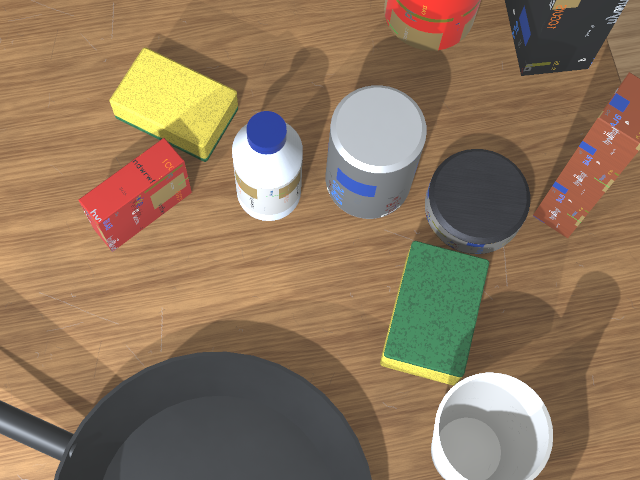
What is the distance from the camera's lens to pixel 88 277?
2.804 ft

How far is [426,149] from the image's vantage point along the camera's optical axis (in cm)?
90.2

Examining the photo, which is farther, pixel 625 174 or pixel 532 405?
pixel 625 174

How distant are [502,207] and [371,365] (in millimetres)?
169

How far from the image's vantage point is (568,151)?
0.906m

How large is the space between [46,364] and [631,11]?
1.269 m

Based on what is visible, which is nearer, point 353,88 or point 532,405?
point 532,405

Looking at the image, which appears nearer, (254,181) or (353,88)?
(254,181)

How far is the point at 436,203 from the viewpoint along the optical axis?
84.8 cm

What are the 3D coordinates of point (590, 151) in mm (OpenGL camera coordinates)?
(195, 64, -741)

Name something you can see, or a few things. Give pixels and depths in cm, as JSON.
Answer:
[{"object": "sponge", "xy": [435, 313], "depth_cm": 81.3}, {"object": "box", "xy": [595, 161], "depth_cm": 74.8}]

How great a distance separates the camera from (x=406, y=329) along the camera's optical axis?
808 mm

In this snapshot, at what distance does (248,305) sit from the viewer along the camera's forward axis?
85.1 centimetres

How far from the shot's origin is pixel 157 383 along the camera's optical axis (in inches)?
31.41

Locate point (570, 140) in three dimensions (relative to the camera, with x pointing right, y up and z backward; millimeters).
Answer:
(221, 88, -909)

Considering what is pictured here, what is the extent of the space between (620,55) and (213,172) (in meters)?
1.039

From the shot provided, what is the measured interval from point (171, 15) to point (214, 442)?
388mm

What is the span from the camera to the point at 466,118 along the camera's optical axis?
2.995 feet
